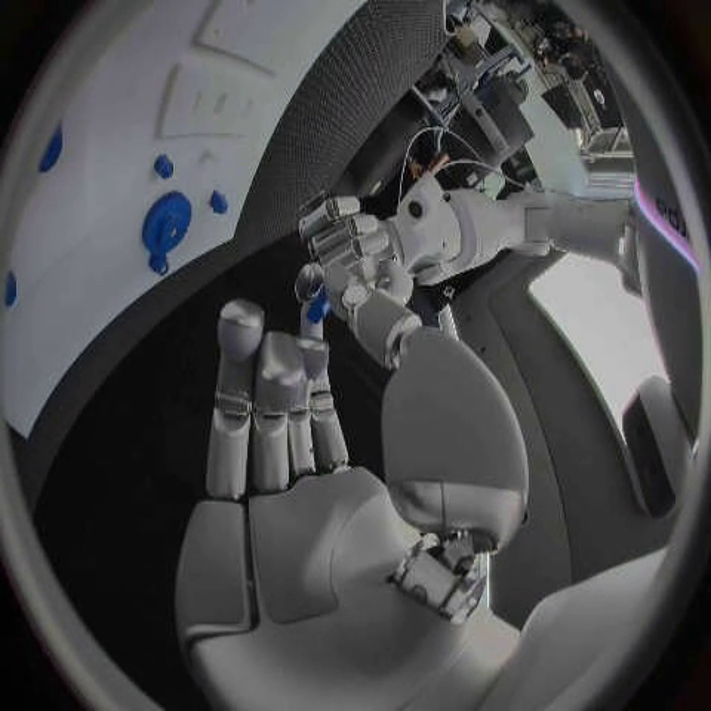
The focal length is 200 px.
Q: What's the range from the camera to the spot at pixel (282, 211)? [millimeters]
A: 412 millimeters or so.
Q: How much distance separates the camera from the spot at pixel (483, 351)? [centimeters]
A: I'd say 188.1 centimeters.
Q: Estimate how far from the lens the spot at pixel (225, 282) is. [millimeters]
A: It's about 764 millimeters away.
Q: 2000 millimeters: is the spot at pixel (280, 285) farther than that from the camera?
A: no
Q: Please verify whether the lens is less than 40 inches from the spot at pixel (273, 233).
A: yes
